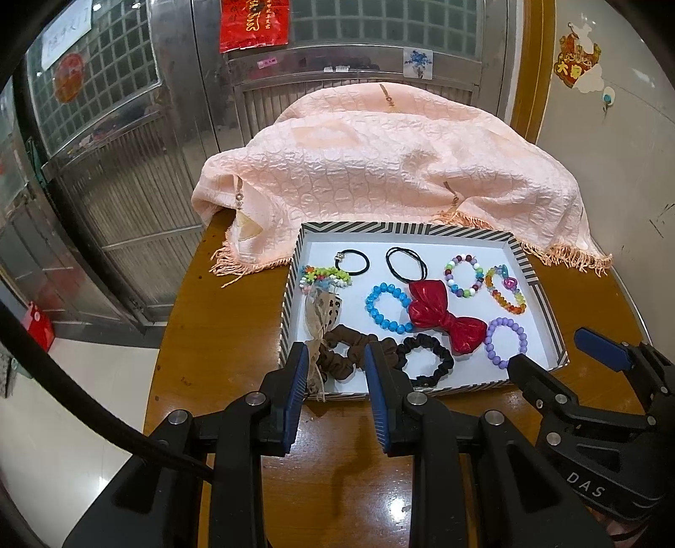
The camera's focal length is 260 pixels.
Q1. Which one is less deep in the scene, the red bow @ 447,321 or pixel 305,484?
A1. Pixel 305,484.

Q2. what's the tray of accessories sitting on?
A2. a brown wooden table

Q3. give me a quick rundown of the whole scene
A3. A shallow tray of hair ties, beaded bracelets and bows sits on a glossy wooden surface, with a pale fringed cloth draped behind it. Black gripper jaws reach in from the bottom, and another black gripper marked DAS is at the right. Metal doors with glass panes and a wall with peeling stickers are in the background.

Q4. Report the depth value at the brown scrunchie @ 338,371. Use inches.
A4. 9.4 inches.

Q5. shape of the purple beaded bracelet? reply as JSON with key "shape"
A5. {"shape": "ring"}

